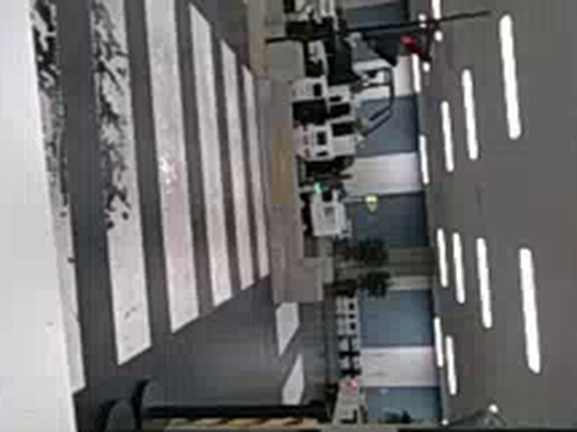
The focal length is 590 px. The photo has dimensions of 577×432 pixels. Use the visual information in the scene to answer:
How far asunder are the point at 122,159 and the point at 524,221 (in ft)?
15.951

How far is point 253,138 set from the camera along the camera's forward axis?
6257 millimetres

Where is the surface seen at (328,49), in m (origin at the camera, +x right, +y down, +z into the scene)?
(0.621, -2.753, 9.851)

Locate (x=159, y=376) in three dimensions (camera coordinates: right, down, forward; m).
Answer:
(-0.690, 0.859, 3.029)

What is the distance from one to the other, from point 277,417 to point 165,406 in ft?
1.804

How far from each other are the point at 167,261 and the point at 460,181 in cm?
750.0

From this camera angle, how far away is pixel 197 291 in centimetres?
381.7

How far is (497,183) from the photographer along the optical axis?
24.438 feet

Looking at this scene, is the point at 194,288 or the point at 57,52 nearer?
the point at 57,52

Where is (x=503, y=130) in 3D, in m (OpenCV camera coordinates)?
(2.353, -0.959, 6.910)

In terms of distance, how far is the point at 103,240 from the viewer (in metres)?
2.472

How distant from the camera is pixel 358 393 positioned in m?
12.940

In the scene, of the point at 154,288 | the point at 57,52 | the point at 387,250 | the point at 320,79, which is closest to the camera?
the point at 57,52

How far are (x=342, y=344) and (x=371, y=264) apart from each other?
1919 mm

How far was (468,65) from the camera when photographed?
27.947 feet

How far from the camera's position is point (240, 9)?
6094 mm

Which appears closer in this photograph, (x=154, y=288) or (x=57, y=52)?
(x=57, y=52)

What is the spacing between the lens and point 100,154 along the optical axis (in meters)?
2.522

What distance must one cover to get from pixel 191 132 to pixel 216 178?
645mm

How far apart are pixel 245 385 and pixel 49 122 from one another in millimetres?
3423

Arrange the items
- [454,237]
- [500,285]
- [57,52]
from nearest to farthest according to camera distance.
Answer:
[57,52] < [500,285] < [454,237]

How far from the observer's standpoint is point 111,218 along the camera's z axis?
8.448 ft
